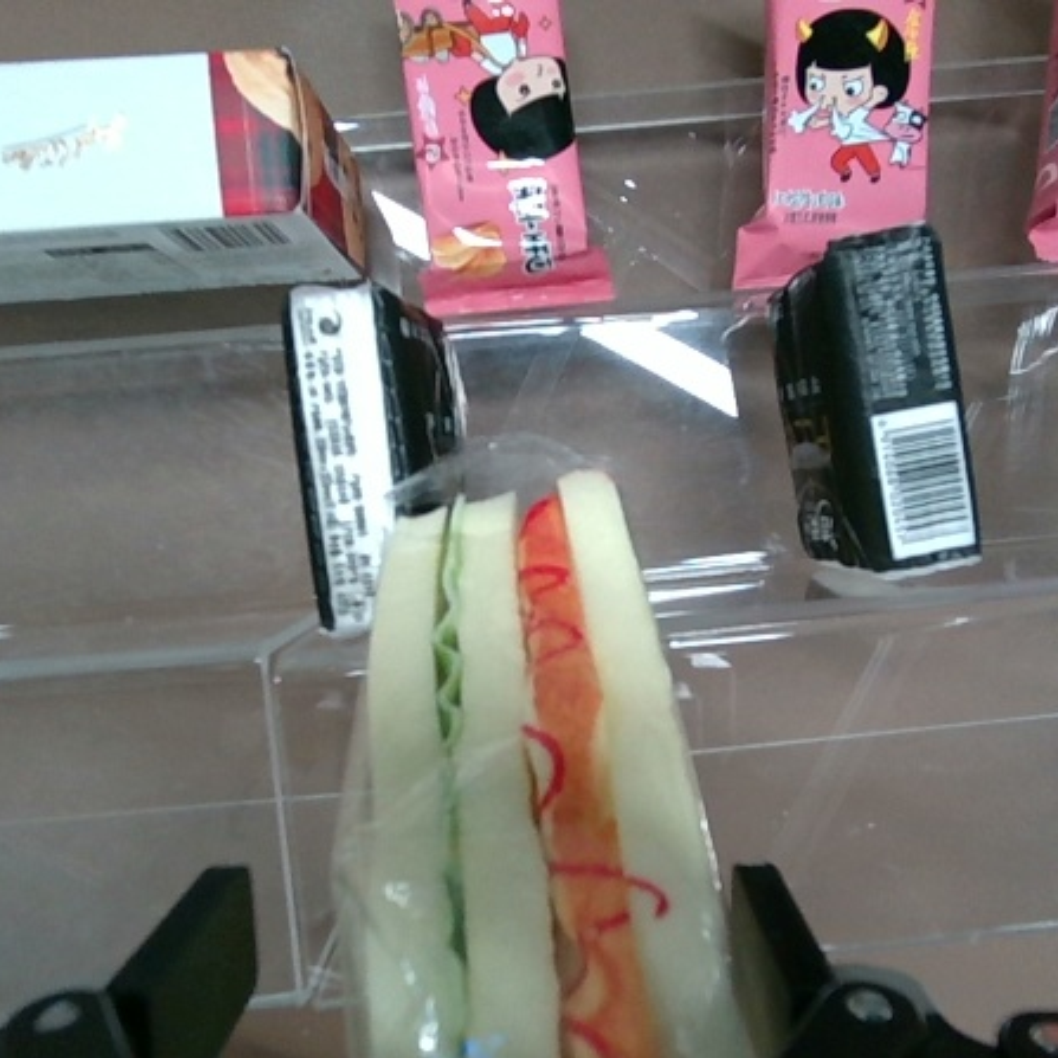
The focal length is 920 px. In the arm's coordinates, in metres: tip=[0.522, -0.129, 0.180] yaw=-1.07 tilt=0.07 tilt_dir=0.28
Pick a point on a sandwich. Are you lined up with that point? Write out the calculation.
Sandwich: at (526, 831)
Where the gripper would land: (500, 882)
Offset right in the picture ≈ 0.006 m
Offset up in the picture ≈ 0.015 m
Picture right, in the arm's axes = (cos(yaw), sin(yaw)) = (cos(-1.07), sin(-1.07)) = (0.480, -0.877)
Picture up, in the arm's axes = (-sin(yaw), cos(yaw)) = (0.877, 0.480)
Move = offset right × picture right + offset up × picture up = 0.006 × (0.480, -0.877) + 0.015 × (0.877, 0.480) = (0.016, 0.002) m
Target = tip + move = (0.522, -0.129) + (0.016, 0.002) = (0.538, -0.127) m
Distance to move = √(0.016² + 0.002²) = 0.016 m
Lined up (within 0.02 m)? 0.016 < 0.02, so yes
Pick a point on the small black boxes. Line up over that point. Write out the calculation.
Small black boxes: at (879, 394)
Where the gripper would land: (500, 882)
Offset right in the picture ≈ 0.082 m
Offset up in the picture ≈ 0.087 m
Picture right, in the arm's axes = (cos(yaw), sin(yaw)) = (cos(-1.07), sin(-1.07)) = (0.480, -0.877)
Picture up, in the arm's axes = (-sin(yaw), cos(yaw)) = (0.877, 0.480)
Move = offset right × picture right + offset up × picture up = 0.082 × (0.480, -0.877) + 0.087 × (0.877, 0.480) = (0.116, -0.030) m
Target = tip + move = (0.522, -0.129) + (0.116, -0.030) = (0.638, -0.159) m
Distance to move = √(0.116² + (-0.030)²) = 0.120 m
Lined up to begin with (within 0.02 m)? 0.120 ≥ 0.02, so no
